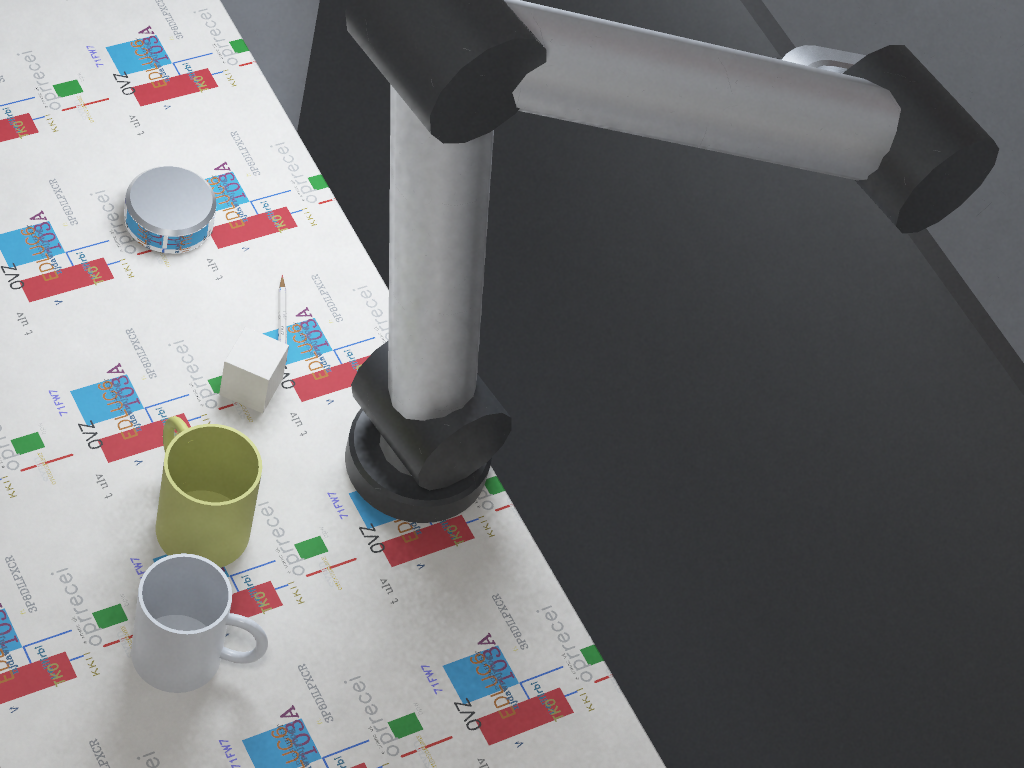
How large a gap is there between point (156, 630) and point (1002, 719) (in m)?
0.781

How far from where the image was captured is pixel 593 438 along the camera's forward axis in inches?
112.03

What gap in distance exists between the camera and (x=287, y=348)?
2239 millimetres

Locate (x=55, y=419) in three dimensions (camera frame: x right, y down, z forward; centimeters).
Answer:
(-40.6, 3.2, 221.1)

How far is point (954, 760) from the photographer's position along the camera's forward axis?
7.713ft

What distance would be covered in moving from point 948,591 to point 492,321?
2.888ft

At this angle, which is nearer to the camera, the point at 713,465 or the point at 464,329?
the point at 464,329

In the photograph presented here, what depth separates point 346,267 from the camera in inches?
93.37

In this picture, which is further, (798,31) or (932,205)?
(798,31)

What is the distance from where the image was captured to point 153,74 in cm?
246.9

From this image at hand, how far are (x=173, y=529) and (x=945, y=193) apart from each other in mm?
708

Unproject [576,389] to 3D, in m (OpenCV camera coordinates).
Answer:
(0.074, 0.006, 2.848)

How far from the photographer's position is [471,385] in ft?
6.936

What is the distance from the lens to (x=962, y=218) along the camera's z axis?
3661mm

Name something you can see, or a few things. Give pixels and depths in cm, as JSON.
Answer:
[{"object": "mug", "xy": [186, 607], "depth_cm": 210.4}, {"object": "pencil", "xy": [282, 312], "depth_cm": 231.7}]

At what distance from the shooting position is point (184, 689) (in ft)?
6.801

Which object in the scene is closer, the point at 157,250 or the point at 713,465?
the point at 157,250
